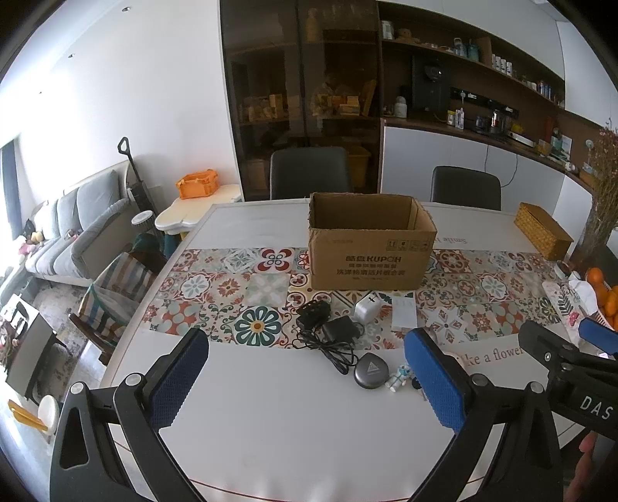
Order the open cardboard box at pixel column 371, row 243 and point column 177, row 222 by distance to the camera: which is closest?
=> open cardboard box at pixel column 371, row 243
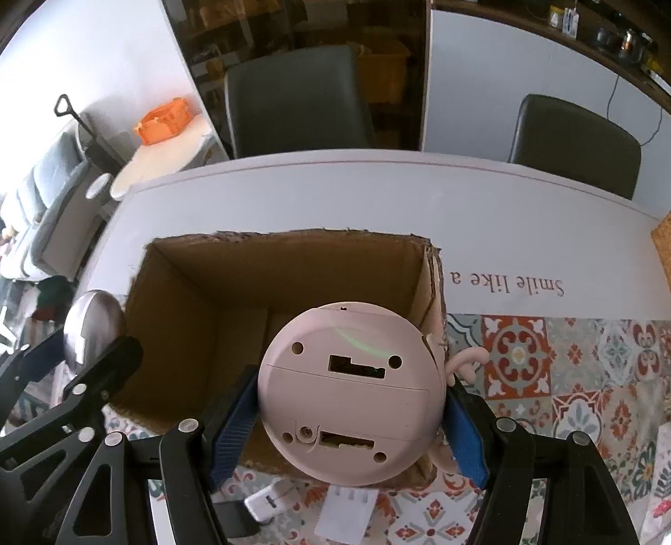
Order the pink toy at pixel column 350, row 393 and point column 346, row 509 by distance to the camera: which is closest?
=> pink toy at pixel column 350, row 393
